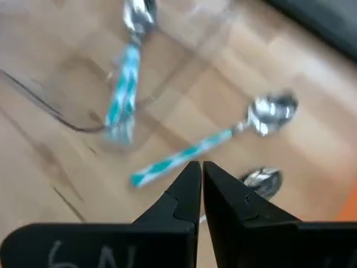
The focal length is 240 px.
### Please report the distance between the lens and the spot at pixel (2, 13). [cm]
Roughly 33.6cm from the viewpoint.

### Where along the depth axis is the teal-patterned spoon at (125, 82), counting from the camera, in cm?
Around 28.4cm.

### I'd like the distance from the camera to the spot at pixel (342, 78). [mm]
Roughly 300mm from the viewpoint.

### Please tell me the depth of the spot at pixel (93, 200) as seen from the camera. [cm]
Roughly 25.6cm from the viewpoint.

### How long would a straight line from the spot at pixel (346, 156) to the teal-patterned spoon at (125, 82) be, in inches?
Around 10.5in.

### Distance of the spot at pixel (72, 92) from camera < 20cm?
No

